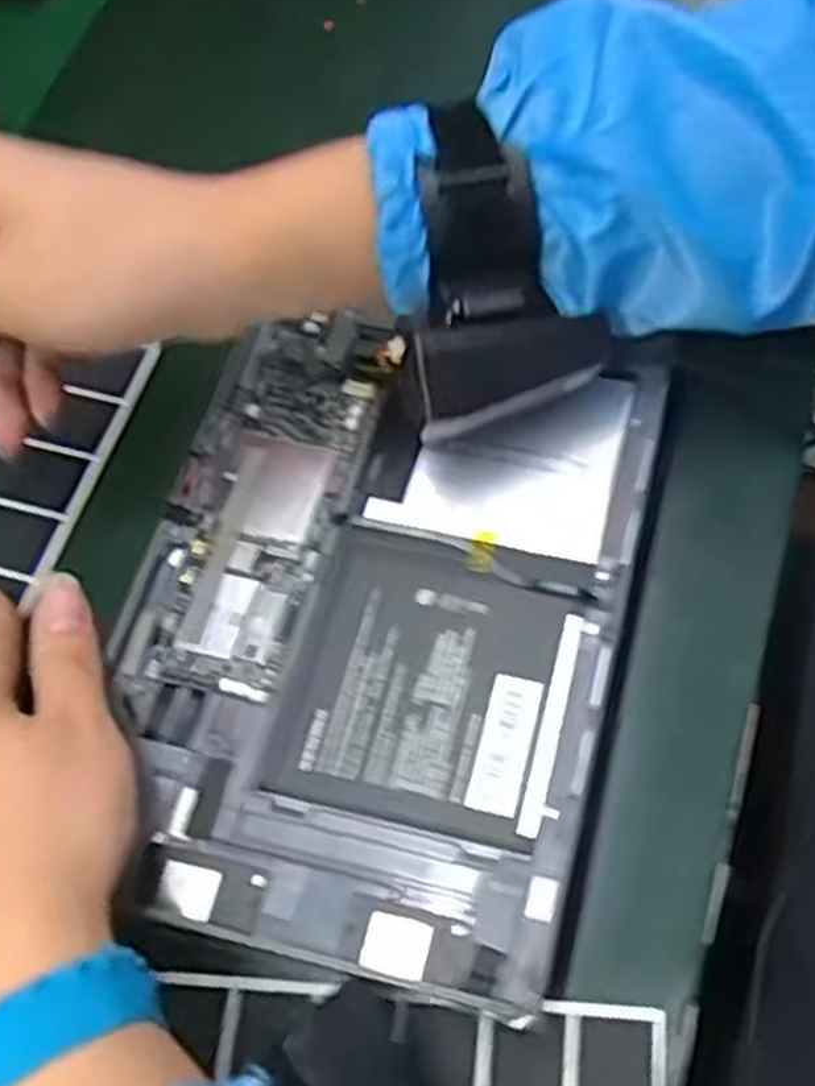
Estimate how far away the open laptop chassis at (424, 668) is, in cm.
35.2
